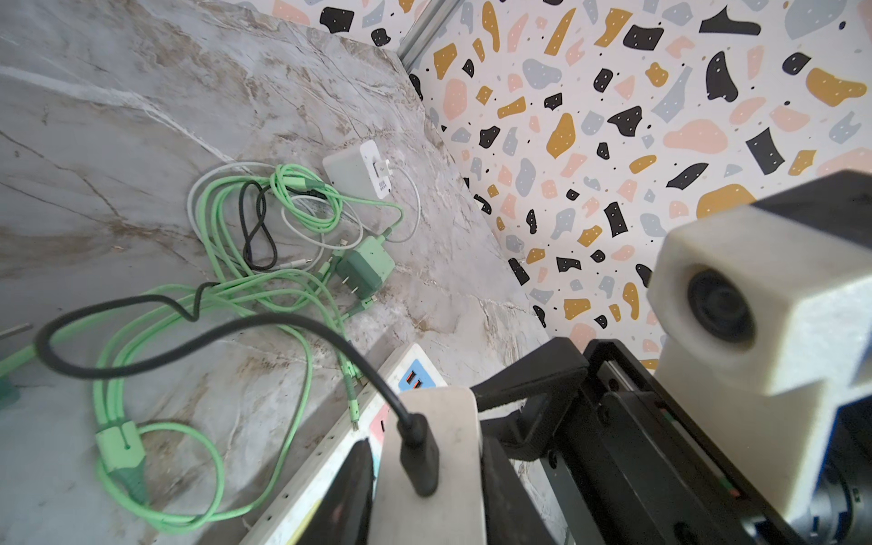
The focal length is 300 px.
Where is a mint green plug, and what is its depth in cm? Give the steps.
Position in the image: (369, 266)
Edge pixels: (347, 285), (385, 251)
Apparent span = √((385 - 347)² + (285 - 251)²) = 51 px
Physical span ≈ 4.9 cm
Distance from the camera = focal length · physical span / apparent span = 300 · 4.9 / 51 = 28.8 cm
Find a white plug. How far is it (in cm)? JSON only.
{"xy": [453, 472], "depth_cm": 8.9}
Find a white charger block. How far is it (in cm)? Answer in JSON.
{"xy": [359, 169], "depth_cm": 29.4}
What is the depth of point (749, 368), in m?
0.069
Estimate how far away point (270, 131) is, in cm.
29.6
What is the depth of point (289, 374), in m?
0.232
